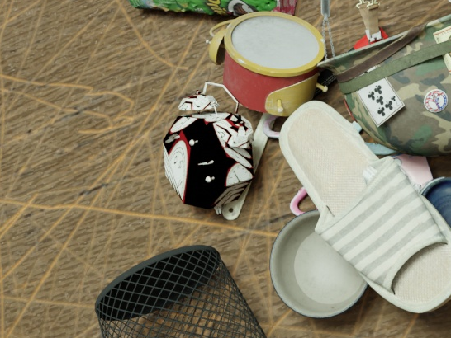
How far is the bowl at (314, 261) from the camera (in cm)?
84.9
